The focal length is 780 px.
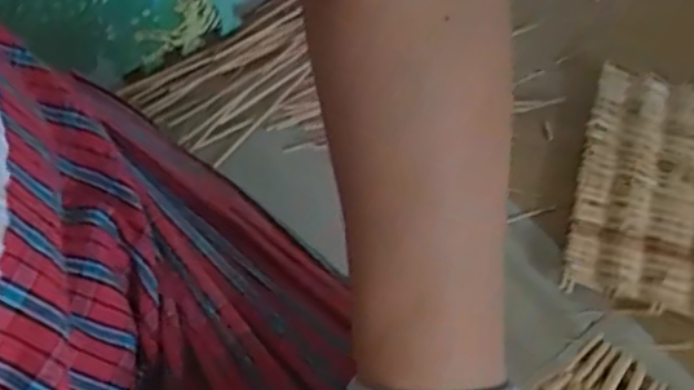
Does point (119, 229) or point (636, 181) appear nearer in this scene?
point (119, 229)

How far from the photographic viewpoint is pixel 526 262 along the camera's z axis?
0.842m

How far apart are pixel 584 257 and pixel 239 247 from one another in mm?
532

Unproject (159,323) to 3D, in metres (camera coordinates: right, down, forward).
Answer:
(-0.080, 0.055, 0.336)

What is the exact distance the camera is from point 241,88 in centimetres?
96.5

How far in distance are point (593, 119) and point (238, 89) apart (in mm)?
426

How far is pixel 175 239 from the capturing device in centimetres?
34.9

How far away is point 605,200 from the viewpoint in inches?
33.25

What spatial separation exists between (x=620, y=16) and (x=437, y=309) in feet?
2.479

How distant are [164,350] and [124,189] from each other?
7.4 centimetres

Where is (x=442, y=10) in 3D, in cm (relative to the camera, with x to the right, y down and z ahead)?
(3.3, -6.3, 26.7)

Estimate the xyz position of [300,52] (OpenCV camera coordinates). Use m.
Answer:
(-0.060, -0.184, 1.012)

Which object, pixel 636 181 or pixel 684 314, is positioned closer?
pixel 684 314

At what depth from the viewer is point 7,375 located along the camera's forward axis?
0.277 metres

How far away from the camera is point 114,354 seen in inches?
12.62

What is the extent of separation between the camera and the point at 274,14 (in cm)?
101.7

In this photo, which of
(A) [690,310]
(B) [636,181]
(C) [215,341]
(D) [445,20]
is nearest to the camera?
(D) [445,20]

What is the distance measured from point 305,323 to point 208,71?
2.241 feet

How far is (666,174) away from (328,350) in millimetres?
645

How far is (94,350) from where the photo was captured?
0.315 meters

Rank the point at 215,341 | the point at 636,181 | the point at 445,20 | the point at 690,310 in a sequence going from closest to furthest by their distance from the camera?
the point at 445,20 < the point at 215,341 < the point at 690,310 < the point at 636,181

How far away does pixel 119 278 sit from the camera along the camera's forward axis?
0.334m
